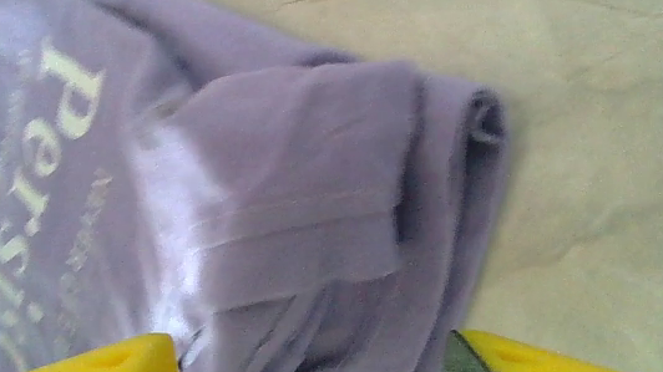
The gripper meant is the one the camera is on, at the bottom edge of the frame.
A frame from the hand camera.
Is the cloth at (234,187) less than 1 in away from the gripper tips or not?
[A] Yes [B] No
[B]
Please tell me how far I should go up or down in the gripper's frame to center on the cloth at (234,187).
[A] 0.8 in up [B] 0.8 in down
[A]
